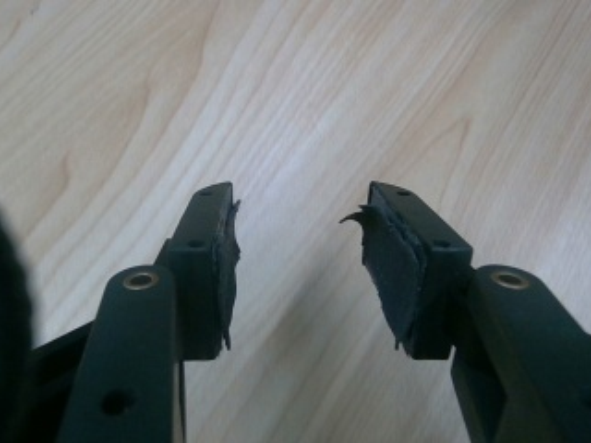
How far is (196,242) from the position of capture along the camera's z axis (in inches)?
3.13

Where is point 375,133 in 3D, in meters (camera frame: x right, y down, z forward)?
(0.032, -0.035, 0.161)

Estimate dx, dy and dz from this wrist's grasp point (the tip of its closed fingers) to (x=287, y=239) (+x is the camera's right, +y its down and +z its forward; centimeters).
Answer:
(-0.6, 0.4, 3.2)

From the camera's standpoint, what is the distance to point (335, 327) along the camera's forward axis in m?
0.13

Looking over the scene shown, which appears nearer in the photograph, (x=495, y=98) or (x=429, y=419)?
(x=429, y=419)

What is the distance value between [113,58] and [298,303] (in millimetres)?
153

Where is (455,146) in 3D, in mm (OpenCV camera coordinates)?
(60, -28, 156)

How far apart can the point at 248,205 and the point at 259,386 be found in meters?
0.06

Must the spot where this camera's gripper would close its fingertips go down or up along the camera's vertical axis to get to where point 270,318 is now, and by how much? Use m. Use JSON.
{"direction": "down", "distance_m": 0.030}

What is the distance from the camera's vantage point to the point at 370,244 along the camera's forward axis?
0.352ft

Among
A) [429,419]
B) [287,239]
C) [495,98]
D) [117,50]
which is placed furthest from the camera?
[117,50]

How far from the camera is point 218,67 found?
7.24 inches

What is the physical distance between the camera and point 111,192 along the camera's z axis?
6.21 inches

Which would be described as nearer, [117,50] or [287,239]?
[287,239]

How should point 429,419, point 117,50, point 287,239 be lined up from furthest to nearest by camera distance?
point 117,50 → point 287,239 → point 429,419

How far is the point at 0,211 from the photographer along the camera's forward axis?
0.16m

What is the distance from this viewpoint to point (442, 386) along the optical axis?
4.72 inches

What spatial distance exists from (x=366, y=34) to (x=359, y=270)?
0.374 ft

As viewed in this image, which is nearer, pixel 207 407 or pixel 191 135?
pixel 207 407

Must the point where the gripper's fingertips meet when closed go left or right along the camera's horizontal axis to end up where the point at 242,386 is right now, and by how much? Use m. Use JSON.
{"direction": "left", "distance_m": 0.020}

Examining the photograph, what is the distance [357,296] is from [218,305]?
64mm

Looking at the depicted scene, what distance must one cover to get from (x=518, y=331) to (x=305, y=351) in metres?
0.07

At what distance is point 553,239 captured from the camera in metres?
0.14

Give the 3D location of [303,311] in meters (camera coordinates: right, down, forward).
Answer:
(0.003, 0.029, 0.132)

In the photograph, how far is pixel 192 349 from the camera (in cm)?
8.1

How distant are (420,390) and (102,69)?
19.4cm

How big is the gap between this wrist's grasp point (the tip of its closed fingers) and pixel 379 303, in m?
0.04
